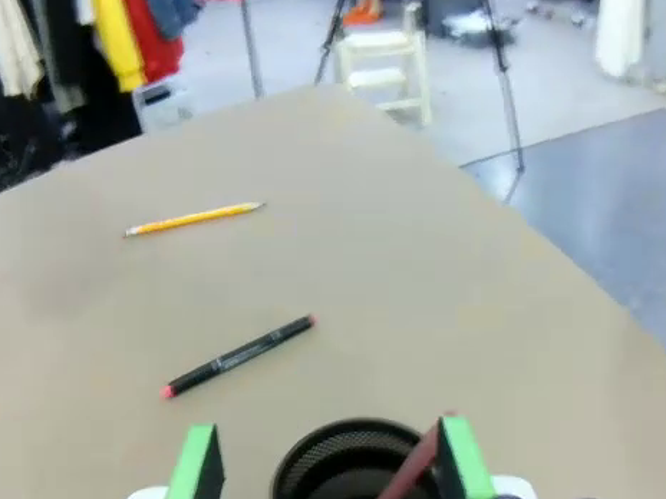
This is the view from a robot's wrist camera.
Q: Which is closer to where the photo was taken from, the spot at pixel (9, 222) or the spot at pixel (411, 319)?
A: the spot at pixel (411, 319)
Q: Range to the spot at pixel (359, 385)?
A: 14.7 inches
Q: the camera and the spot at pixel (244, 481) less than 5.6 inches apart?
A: no
